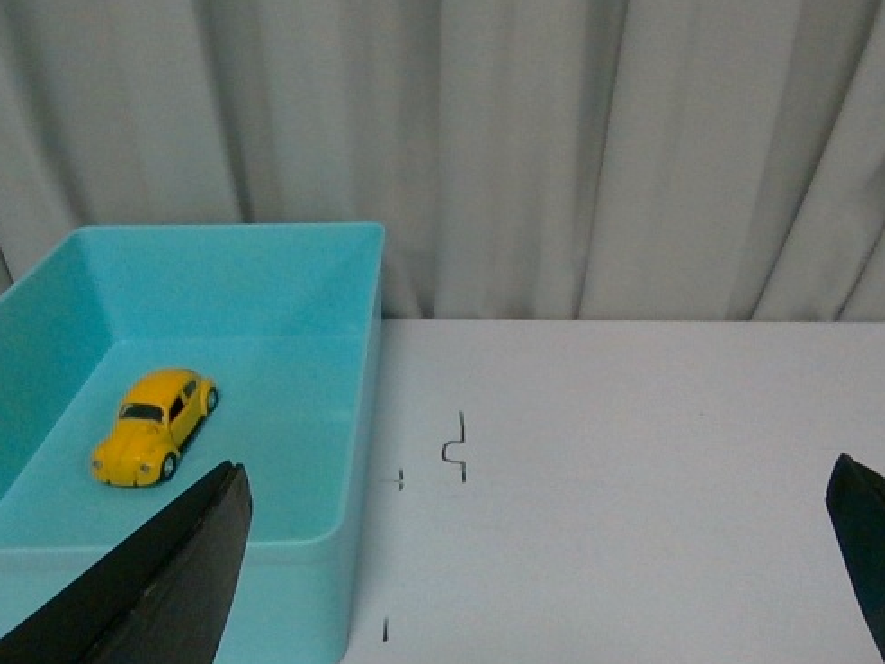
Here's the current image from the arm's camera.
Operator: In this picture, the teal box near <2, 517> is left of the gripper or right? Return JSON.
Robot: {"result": "left"}
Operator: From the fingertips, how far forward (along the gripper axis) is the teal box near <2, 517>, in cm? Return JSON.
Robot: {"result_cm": 23.1}
